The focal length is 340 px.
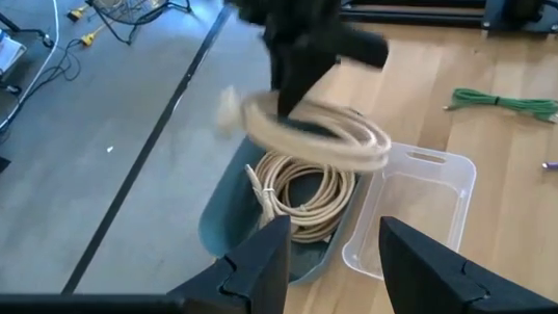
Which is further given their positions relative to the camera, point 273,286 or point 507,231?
point 507,231

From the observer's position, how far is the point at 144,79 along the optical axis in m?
2.378

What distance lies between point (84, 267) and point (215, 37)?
1.604 m

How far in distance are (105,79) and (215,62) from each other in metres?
0.896

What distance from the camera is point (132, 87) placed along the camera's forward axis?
2375 millimetres

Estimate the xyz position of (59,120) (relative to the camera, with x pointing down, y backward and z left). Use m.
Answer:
(-0.257, -2.473, 1.537)

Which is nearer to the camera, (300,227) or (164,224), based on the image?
(300,227)

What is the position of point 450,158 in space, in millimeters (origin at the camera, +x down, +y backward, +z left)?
(2, -483, -256)

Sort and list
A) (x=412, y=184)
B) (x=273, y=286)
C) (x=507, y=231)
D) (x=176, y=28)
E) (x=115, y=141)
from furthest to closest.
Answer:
1. (x=176, y=28)
2. (x=115, y=141)
3. (x=412, y=184)
4. (x=507, y=231)
5. (x=273, y=286)

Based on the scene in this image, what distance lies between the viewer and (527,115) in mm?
525

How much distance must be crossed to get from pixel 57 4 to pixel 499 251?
13.083ft

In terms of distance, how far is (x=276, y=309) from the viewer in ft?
0.271

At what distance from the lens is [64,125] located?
2423 mm

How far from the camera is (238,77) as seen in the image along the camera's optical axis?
2.086 meters

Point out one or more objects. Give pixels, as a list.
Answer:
- coil [315,137]

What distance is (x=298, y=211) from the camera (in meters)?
0.481

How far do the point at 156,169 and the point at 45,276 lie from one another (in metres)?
0.792

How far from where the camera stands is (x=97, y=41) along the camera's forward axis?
281.1 centimetres
